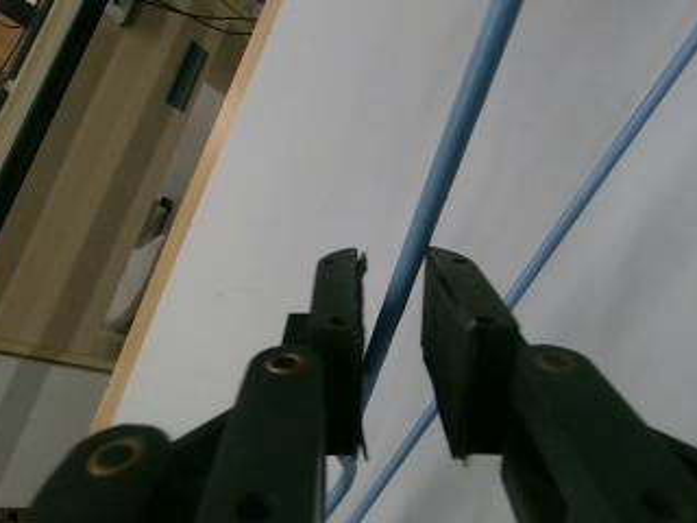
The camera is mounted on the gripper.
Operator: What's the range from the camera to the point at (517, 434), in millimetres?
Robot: 74 mm
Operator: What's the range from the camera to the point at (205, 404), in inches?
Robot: 12.0 in
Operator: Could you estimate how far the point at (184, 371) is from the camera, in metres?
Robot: 0.341 m
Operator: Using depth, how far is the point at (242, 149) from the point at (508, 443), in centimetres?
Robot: 36.3 cm
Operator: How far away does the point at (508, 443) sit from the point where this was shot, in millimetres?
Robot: 77 mm
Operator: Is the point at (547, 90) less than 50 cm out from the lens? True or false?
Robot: true
